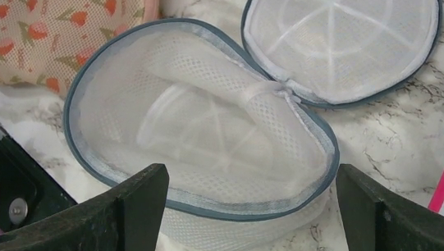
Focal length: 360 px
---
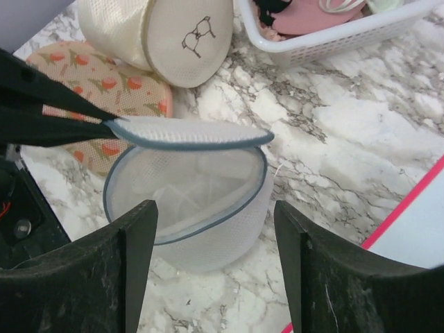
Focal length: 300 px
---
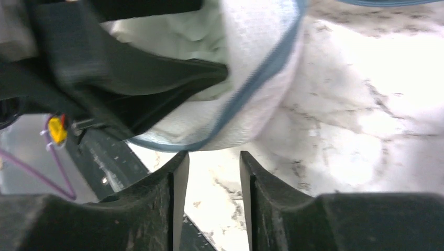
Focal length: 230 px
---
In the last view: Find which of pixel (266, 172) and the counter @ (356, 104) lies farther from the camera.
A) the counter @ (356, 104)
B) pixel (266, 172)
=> A
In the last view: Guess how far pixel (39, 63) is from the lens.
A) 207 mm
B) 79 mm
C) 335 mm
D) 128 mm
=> B
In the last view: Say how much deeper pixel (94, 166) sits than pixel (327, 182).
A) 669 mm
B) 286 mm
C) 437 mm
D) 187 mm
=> D
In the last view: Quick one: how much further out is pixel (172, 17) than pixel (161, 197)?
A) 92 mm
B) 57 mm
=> A
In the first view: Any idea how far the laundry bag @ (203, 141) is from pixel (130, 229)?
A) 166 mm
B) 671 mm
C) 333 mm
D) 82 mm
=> A
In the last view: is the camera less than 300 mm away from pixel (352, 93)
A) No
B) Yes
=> B
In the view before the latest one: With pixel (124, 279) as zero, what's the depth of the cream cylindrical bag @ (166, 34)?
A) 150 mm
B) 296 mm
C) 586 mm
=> B
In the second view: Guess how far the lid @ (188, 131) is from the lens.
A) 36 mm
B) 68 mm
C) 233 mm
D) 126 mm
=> C
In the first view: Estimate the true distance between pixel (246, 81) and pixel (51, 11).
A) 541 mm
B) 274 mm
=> B
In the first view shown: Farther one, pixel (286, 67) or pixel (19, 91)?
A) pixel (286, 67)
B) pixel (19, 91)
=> B
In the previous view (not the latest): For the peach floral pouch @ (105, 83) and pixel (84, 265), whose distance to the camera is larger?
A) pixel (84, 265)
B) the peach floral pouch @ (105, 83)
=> B
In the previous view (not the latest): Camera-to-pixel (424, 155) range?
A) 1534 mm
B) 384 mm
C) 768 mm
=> B
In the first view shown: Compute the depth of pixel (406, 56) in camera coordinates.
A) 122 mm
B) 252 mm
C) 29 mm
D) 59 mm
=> B
